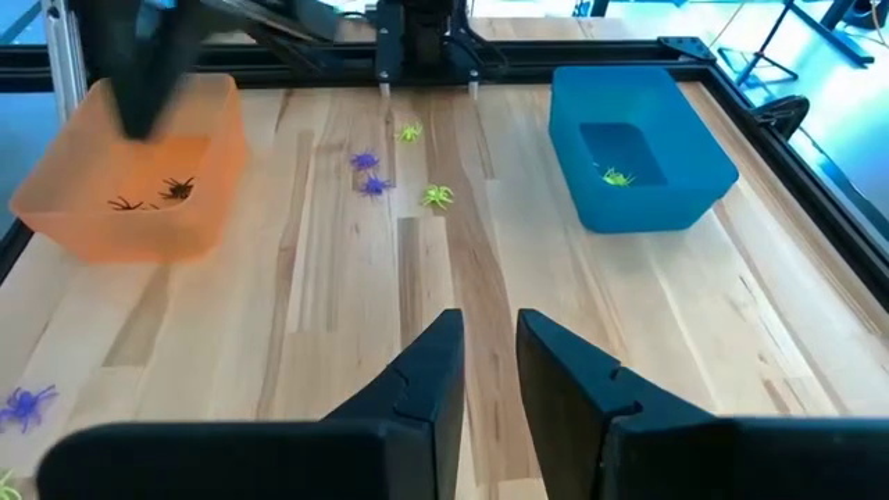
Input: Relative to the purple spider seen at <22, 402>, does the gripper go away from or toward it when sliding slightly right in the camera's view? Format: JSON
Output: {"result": "away from"}
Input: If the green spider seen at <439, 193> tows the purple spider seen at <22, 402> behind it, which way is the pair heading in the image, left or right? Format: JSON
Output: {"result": "right"}
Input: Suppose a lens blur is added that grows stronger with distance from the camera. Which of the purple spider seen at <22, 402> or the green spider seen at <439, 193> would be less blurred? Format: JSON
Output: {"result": "the purple spider"}
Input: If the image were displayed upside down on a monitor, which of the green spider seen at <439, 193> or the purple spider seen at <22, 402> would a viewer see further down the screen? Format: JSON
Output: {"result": "the green spider"}
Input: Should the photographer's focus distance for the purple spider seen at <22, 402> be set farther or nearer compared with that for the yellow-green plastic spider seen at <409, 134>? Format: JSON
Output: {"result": "nearer"}
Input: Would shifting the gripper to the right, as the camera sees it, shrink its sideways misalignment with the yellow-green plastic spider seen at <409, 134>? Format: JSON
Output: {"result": "no"}
